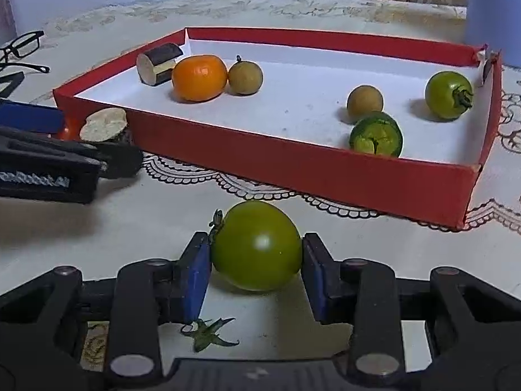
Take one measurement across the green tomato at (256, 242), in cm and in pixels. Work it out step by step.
Actual size: about 3.1 cm
Endpoints: (256, 200), (256, 291)
Size in pixels = 291 - 200 = 91 px
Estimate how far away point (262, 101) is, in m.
0.33
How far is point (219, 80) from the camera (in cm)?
33.2
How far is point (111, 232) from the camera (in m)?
0.21
